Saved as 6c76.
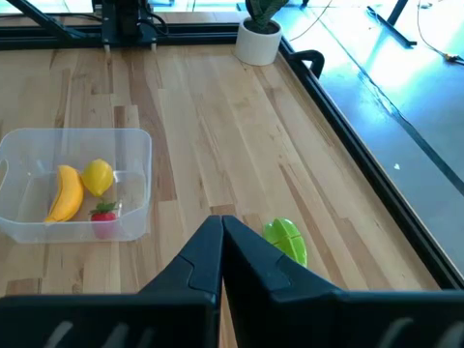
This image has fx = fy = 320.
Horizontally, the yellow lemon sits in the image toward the left.
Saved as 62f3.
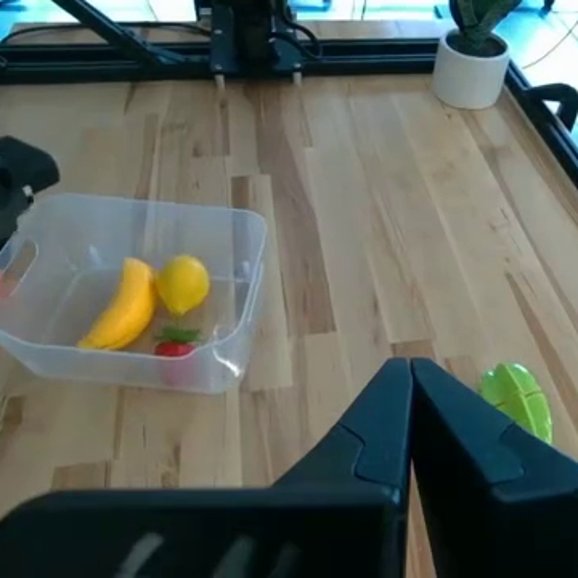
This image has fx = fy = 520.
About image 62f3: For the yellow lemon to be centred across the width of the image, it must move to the right.
